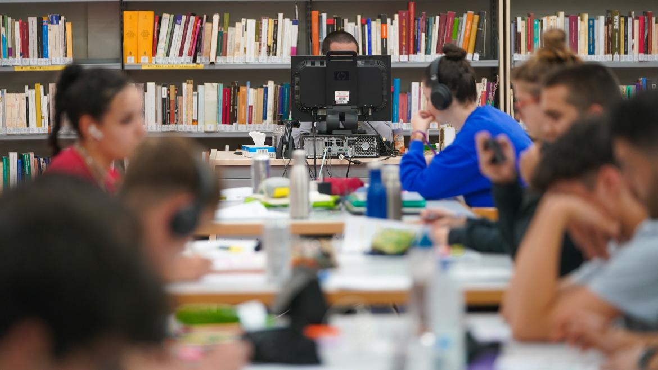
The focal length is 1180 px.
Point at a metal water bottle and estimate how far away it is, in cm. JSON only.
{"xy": [299, 187], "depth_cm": 412.8}
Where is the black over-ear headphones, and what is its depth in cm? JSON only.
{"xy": [197, 204], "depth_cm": 316.2}
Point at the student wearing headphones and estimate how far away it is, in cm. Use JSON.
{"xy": [467, 120], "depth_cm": 469.4}
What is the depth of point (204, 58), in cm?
685.7
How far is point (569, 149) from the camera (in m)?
3.062
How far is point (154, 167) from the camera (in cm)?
320.4
